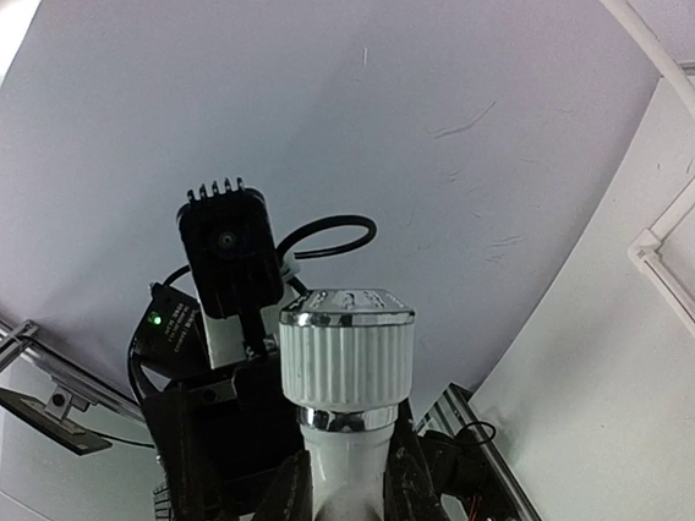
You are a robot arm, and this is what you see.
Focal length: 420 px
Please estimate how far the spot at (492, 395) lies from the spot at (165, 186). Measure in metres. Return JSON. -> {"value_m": 0.625}
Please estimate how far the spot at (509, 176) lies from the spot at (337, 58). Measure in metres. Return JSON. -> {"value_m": 0.331}
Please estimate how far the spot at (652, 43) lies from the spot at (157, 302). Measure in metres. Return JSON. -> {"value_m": 0.533}
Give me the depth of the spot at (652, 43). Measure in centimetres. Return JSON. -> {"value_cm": 33.4}
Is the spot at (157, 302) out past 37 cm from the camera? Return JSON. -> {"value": false}
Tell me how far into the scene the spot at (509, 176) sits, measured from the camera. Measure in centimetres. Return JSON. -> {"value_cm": 64.7}
